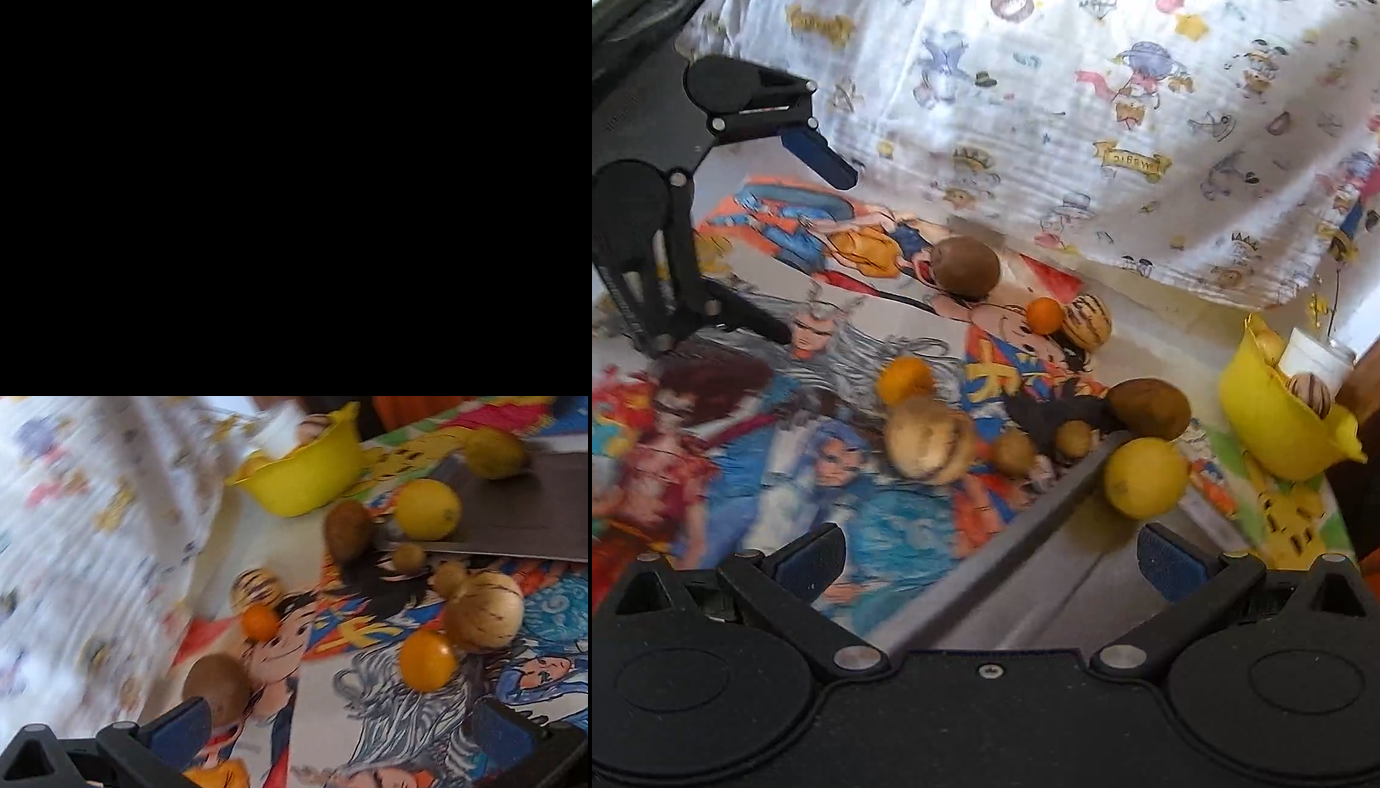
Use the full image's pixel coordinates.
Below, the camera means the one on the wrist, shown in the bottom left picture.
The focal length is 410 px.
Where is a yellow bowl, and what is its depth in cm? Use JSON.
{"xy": [305, 479], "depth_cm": 51.1}
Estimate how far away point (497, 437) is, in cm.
34.6
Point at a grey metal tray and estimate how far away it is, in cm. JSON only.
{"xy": [587, 500], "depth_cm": 28.4}
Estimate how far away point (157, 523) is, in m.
0.388
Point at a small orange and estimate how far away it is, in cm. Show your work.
Position in the image: (260, 620)
Edges: (252, 605), (268, 641)
Span in the image = √((268 - 252)² + (641 - 605)²) = 39 px
True span ≈ 3.5 cm
Depth = focal length × true span / span in the image = 410 × 3.5 / 39 = 36.8 cm
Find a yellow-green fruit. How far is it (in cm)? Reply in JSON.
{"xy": [496, 454], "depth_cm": 34.9}
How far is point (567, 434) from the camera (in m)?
0.348
